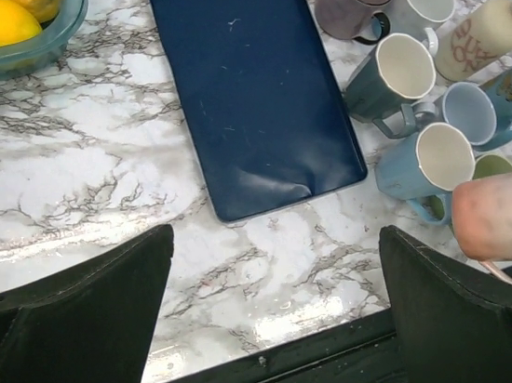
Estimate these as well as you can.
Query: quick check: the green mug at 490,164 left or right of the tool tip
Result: right
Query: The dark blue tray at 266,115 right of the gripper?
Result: No
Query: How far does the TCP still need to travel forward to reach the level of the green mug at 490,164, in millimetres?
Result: 261
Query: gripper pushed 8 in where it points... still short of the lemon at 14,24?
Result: Yes
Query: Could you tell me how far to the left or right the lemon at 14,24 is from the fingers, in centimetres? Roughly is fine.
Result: 26 left
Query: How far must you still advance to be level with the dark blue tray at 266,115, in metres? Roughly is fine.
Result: 0.30
